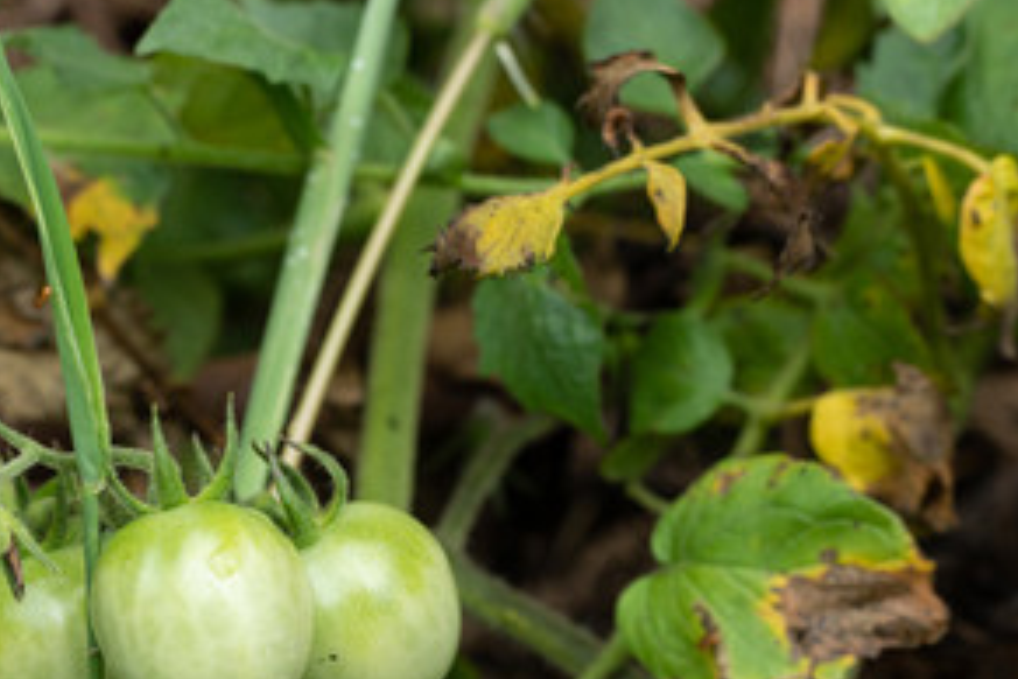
How far is the yellowing leaf at (890, 442) from me, looking through this camera? Answer in a sentence. -> In camera coordinates, the yellowing leaf at (890, 442) has a depth of 702 mm.
Is the green tomato at (204, 617) out past 300 mm from the camera? Yes or no? -> Yes.
The unripe tomato cluster: more than 1000 mm from the lens or not? Yes or no? -> No.
